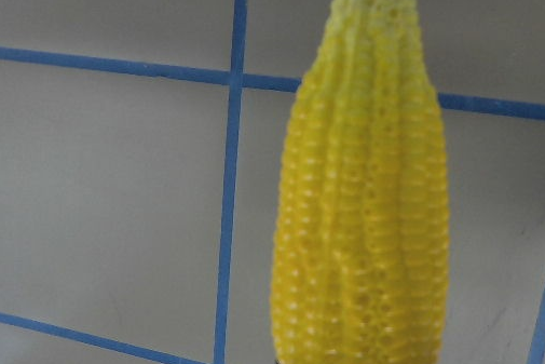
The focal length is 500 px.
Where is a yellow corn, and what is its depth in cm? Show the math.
Position in the image: (358, 274)
Edge pixels: (280, 207), (447, 207)
Size in pixels = 447 − 280 = 167 px
Actual size ≈ 4.0 cm
Distance from the camera = focal length × actual size / size in pixels = 500 × 4.0 / 167 = 12.0 cm
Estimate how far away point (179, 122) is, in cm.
37.6
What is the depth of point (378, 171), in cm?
11.3
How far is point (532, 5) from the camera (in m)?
0.304
